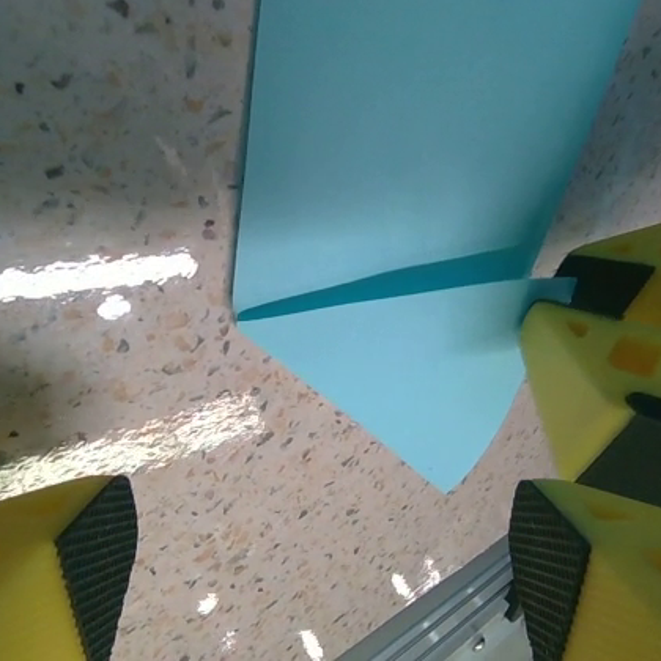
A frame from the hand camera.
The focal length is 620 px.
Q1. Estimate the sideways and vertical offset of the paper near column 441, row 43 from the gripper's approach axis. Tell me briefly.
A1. It's 0.021 metres to the right and 0.061 metres up.

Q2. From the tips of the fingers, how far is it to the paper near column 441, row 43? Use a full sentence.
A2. The distance separating the paper near column 441, row 43 from the fingertips is 0.082 metres.

